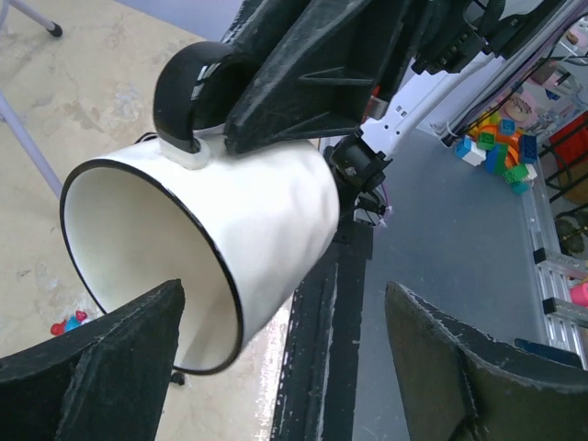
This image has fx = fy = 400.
When the spot at (388,341) and the spot at (282,204) are compared by camera distance, the farther is the spot at (388,341).
When the spot at (469,335) and the spot at (412,188) are compared by camera distance, the farther is the spot at (412,188).
When the spot at (213,378) and the spot at (320,231) are compared by camera distance, the farther is the spot at (213,378).
Between the spot at (469,335) and the spot at (213,378), the distance is 469 mm.
Between the spot at (412,188) and the spot at (388,341), the distance is 324 mm.
